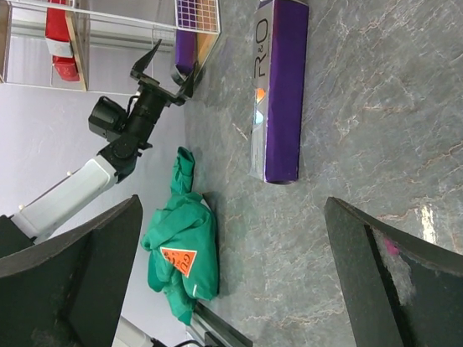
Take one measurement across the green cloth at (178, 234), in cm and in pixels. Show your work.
Actual size ~ 38.5 cm
Opposite edges: (175, 160), (183, 321)
Apparent size = sqrt((183 - 175)**2 + (321 - 160)**2) = 161 px
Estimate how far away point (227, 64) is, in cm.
56.8
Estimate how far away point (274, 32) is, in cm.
32.9
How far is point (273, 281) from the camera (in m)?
0.412
